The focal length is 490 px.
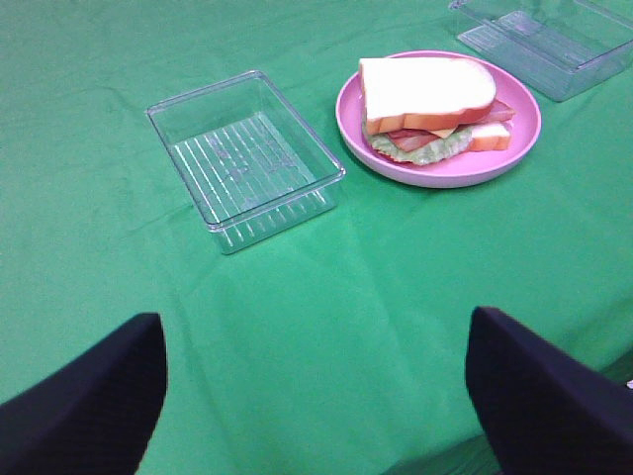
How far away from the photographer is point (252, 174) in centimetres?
50.3

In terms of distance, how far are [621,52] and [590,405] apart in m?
0.600

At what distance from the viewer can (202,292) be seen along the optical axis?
414 mm

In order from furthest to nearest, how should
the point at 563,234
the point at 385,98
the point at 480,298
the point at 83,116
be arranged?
1. the point at 83,116
2. the point at 385,98
3. the point at 563,234
4. the point at 480,298

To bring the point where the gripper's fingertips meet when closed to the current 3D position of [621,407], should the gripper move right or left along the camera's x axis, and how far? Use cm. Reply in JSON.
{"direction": "right", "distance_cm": 4.7}

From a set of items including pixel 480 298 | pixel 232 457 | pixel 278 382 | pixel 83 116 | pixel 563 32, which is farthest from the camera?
pixel 563 32

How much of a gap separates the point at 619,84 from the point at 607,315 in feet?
1.047

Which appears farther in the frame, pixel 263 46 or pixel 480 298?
pixel 263 46

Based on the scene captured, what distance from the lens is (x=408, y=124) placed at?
18.89 inches

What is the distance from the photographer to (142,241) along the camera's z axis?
0.453m

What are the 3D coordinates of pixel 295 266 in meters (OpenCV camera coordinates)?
(-0.017, 0.045, 0.428)

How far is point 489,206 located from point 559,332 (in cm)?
13.1

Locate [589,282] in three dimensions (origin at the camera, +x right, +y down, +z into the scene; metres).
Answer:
(0.228, 0.055, 0.408)

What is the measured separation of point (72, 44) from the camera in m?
0.691

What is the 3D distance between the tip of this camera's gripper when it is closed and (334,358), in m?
0.263

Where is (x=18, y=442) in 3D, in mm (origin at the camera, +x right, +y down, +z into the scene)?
(-40, 31, 67)

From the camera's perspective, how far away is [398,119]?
0.476 metres

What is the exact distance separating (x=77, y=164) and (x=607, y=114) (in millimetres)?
580

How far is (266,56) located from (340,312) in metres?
0.394

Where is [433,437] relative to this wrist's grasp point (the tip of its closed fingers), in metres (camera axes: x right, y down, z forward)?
(0.082, 0.121, 0.217)

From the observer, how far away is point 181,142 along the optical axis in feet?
1.776

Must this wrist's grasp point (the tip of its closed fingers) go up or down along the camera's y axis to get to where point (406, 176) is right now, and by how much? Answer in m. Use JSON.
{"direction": "up", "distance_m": 0.069}

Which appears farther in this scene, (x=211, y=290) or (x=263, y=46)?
(x=263, y=46)

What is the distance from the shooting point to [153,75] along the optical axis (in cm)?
63.0

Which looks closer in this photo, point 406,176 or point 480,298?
point 480,298

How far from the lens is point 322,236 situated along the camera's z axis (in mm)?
449

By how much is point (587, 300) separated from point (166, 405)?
13.27 inches
